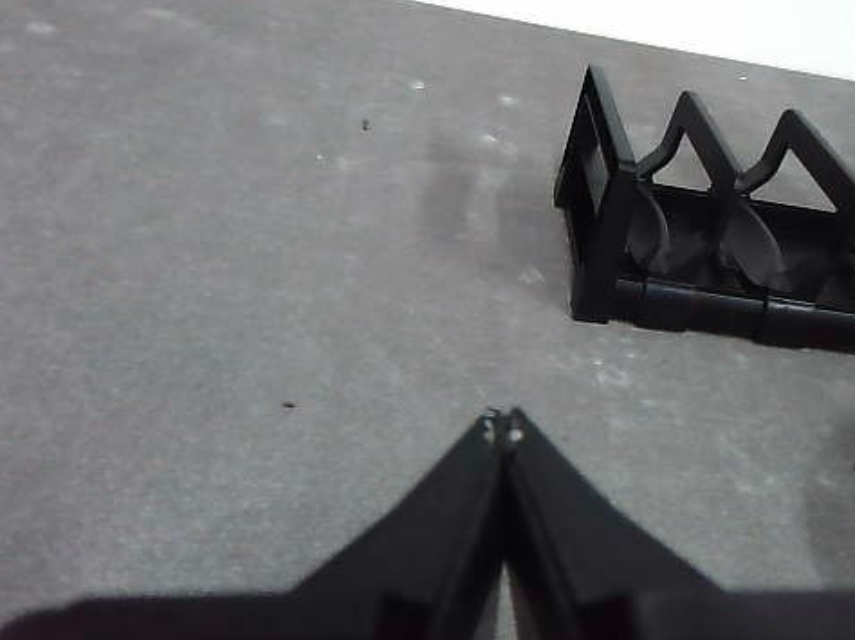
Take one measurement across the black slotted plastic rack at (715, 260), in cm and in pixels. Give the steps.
Physical size: about 9.9 cm
Edge pixels: (801, 346), (829, 146)
Size in the image = sqrt((829 - 801)^2 + (346 - 146)^2) = 202 px
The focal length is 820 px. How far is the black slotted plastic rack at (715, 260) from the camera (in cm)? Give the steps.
Depth = focal length * physical size / size in the image = 820 * 9.9 / 202 = 40.2 cm
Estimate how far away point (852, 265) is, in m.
0.435
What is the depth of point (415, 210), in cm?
41.8
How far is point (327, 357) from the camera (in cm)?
31.3
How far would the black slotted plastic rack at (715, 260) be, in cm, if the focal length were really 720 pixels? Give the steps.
Depth = focal length * physical size / size in the image = 720 * 9.9 / 202 = 35.3 cm
